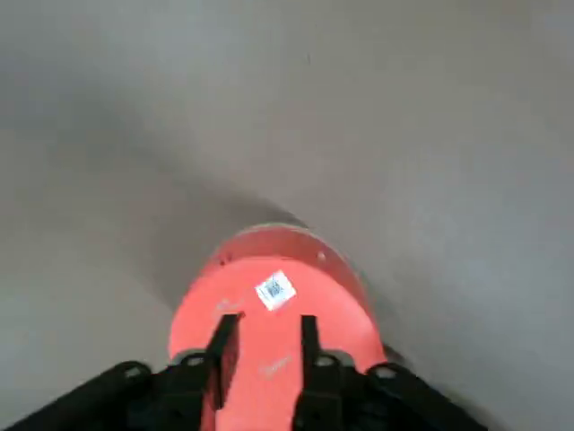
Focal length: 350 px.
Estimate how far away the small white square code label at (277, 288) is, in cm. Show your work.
True size ≈ 2.7 cm
Opposite edges: (262, 301), (289, 280)
Size in pixels = sqrt((289 - 262)^2 + (301 - 280)^2) = 34 px
Distance = focal length * true size / size in pixels = 350 * 2.7 / 34 = 27.8 cm
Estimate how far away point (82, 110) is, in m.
0.43
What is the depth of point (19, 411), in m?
0.50
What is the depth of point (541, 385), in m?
0.47
